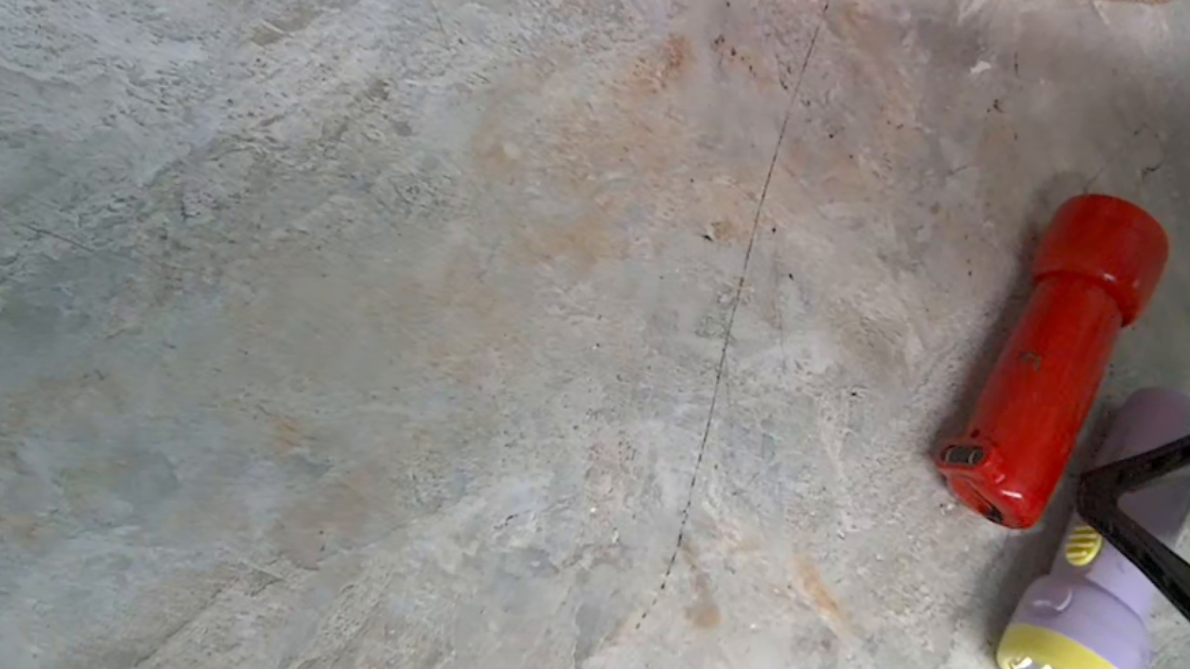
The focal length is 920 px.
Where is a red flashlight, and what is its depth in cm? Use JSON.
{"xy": [1098, 267], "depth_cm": 33.5}
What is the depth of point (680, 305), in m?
0.312
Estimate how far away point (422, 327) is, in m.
0.281
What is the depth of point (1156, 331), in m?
0.391
